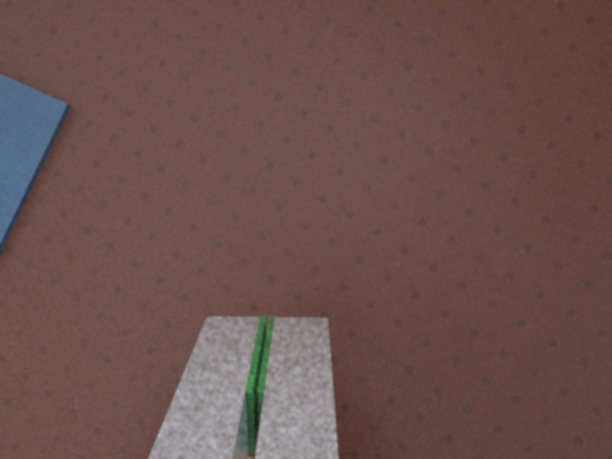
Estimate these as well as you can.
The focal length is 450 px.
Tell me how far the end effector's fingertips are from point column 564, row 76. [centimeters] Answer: 12.7 cm.
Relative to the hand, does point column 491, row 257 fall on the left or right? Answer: Right.
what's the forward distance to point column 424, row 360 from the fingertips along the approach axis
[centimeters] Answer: 2.0 cm.
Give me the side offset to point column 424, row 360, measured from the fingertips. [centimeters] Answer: Right 4.7 cm.
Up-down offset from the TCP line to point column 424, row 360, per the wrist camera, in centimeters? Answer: Down 2.0 cm.
